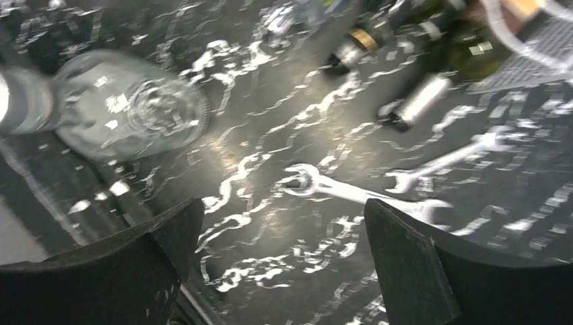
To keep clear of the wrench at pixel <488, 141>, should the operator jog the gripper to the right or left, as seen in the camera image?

left

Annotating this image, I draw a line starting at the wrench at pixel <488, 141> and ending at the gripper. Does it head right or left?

left

